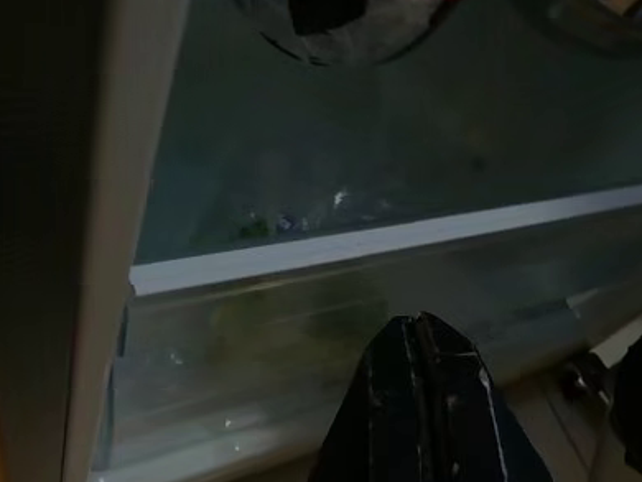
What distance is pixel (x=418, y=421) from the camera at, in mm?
Looks like 78 millimeters.
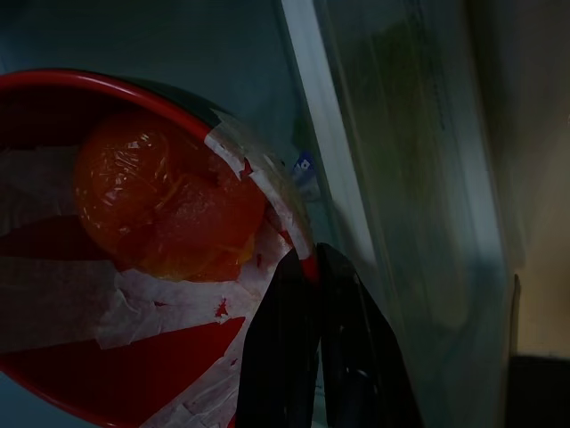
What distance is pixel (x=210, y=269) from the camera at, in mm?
Looks like 139 millimeters.
